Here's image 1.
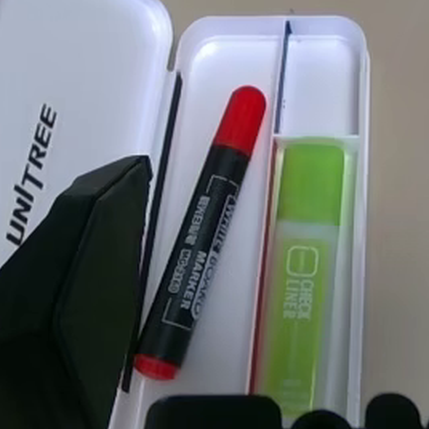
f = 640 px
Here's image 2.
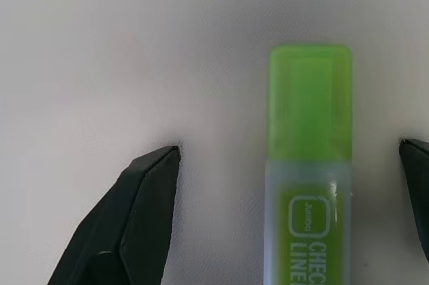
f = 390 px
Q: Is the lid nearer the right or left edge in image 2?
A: Right.
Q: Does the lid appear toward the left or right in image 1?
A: Right.
